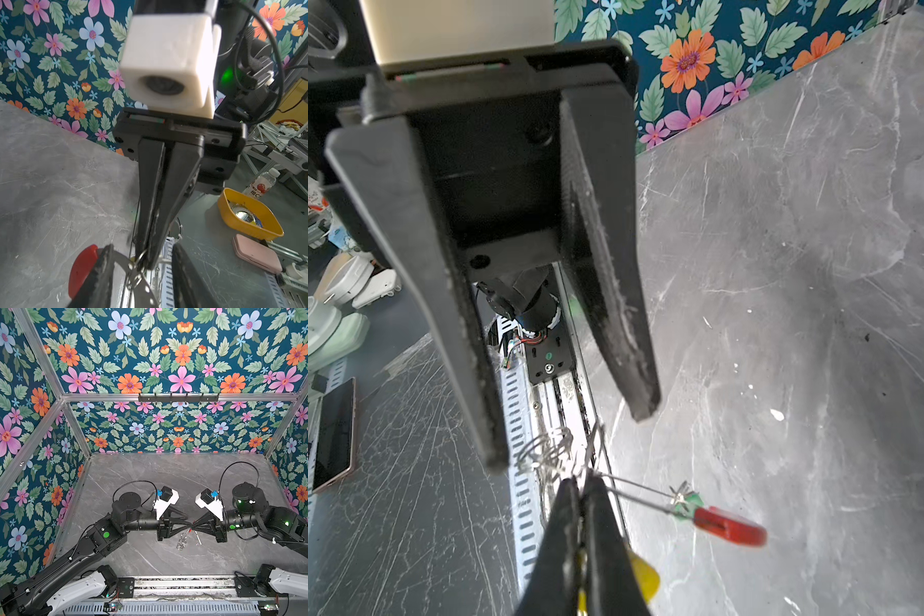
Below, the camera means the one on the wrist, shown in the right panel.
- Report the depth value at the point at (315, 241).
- 37.6 inches
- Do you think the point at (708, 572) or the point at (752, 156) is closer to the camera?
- the point at (708, 572)
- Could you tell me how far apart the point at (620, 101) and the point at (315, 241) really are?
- 49.5 inches
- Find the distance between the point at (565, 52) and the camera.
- 4.2 inches
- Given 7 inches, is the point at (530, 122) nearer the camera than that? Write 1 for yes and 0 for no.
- 1
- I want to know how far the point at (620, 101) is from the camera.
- 4.0 inches
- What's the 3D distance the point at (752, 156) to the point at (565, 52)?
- 21.3 inches
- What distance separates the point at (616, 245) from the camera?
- 3.5 inches
